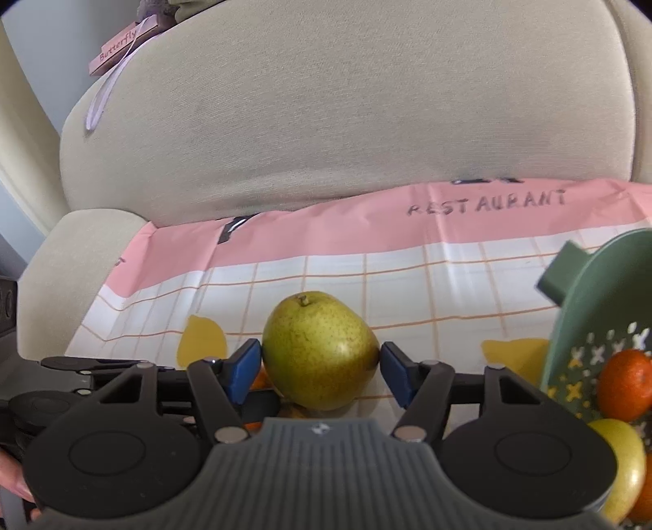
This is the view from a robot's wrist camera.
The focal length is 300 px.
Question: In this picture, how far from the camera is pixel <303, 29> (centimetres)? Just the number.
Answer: 25

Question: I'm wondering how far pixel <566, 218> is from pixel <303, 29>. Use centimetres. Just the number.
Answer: 32

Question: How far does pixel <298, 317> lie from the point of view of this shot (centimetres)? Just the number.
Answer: 13

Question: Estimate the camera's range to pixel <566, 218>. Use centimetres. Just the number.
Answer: 21

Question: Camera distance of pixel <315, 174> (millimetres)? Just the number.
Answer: 333

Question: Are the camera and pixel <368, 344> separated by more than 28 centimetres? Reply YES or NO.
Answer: NO

